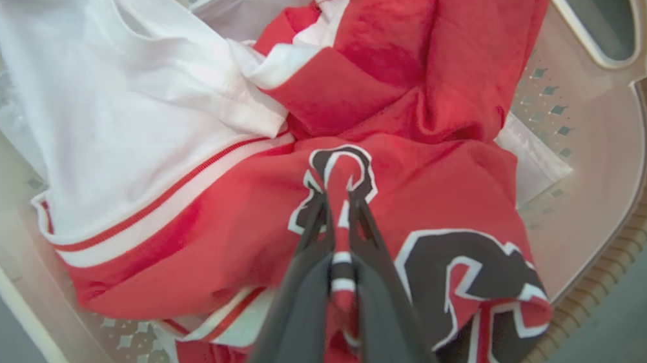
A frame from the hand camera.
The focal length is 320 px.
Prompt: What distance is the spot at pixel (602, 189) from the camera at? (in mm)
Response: 142

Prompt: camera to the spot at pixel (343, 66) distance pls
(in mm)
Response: 159

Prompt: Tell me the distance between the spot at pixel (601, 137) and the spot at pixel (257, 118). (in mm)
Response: 180

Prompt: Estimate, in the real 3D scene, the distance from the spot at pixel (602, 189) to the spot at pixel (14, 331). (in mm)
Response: 396

